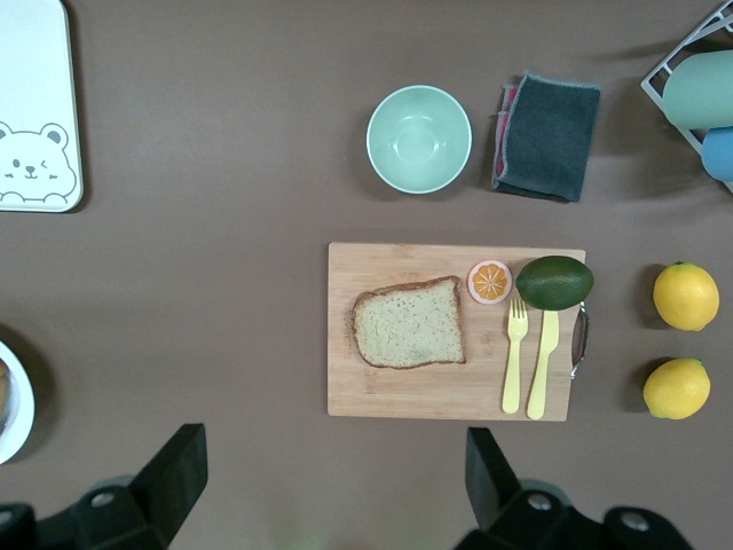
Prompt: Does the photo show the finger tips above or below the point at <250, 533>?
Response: Above.

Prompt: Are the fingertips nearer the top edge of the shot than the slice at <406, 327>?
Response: No.

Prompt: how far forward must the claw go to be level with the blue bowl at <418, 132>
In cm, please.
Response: Around 39.7 cm.

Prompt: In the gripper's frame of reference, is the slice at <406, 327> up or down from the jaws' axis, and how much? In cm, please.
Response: Down: 5.1 cm.

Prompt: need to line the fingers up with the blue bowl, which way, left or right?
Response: Right.

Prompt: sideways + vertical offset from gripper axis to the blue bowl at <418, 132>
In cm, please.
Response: Right: 7.4 cm, up: 19.0 cm.

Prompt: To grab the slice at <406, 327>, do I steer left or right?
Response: Right.

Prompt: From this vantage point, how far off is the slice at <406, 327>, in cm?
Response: Around 56.7 cm.

